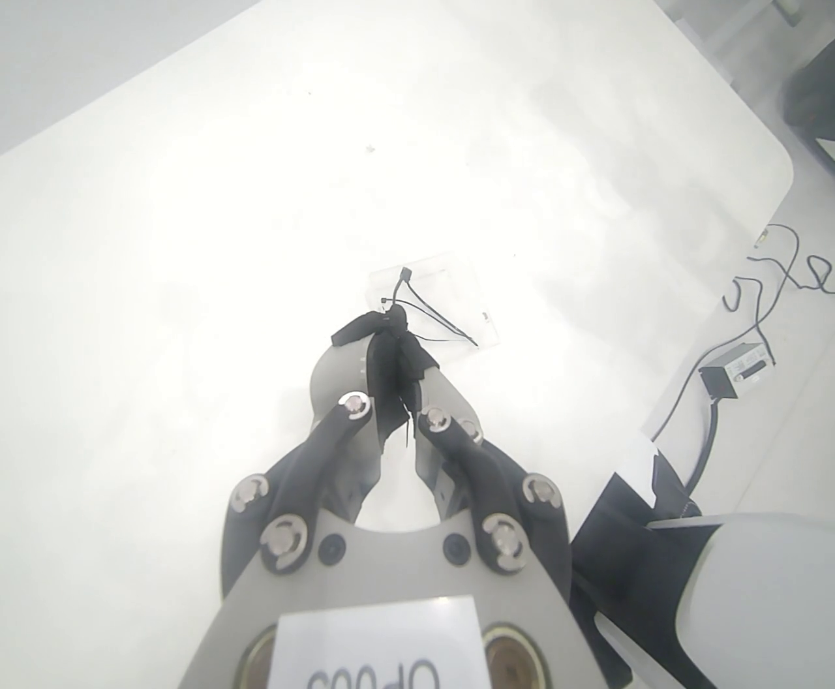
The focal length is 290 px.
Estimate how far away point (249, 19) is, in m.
0.29
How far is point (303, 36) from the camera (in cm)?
29.7
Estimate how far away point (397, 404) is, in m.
0.12
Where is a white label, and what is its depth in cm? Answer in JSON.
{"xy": [419, 644], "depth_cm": 4.7}
